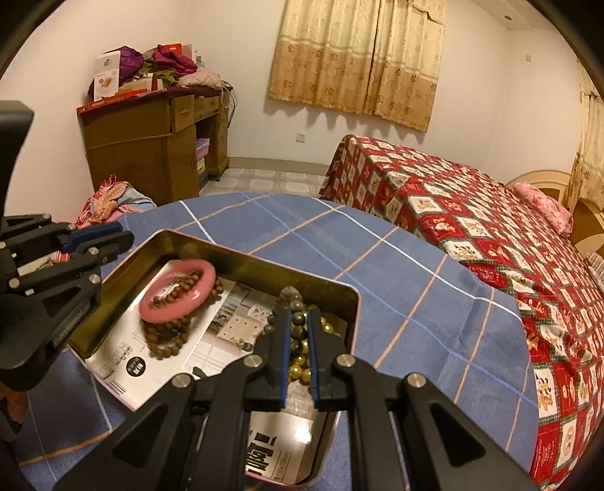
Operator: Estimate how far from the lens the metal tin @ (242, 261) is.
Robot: 19.8 centimetres
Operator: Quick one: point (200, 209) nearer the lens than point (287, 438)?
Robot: no
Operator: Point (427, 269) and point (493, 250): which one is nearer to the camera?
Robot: point (427, 269)
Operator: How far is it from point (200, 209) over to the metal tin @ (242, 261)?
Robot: 15.9 centimetres
